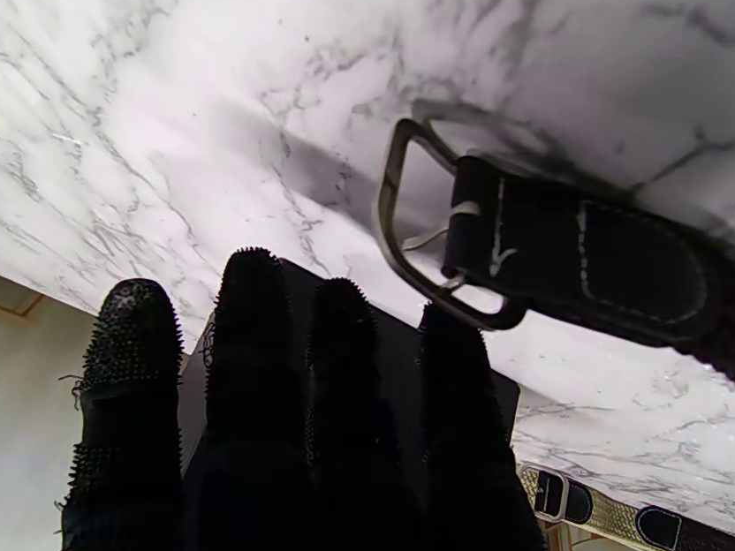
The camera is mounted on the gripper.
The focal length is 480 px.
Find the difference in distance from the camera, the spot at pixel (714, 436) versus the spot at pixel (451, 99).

About 0.128 m.

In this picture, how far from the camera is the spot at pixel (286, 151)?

About 0.139 m.

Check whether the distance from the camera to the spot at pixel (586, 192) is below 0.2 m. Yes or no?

Yes.

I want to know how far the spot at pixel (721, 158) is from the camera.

About 0.095 m.

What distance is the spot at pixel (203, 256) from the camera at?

About 0.236 m.

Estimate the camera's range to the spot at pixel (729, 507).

About 0.348 m.

